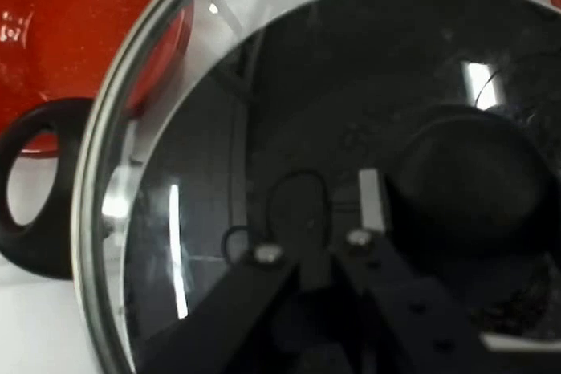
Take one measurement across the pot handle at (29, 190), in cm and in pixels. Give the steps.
True size ~ 7.3 cm
Opposite edges: (21, 267), (39, 106)
Size in the image = sqrt((39 - 21)**2 + (267 - 106)**2) = 162 px
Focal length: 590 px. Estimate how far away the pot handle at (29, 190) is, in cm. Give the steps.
Depth = focal length * true size / size in the image = 590 * 7.3 / 162 = 26.6 cm
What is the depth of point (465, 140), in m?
0.165
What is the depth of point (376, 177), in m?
0.157
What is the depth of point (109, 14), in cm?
38.0
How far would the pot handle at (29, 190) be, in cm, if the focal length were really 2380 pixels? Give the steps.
Depth = focal length * true size / size in the image = 2380 * 7.3 / 162 = 107.2 cm
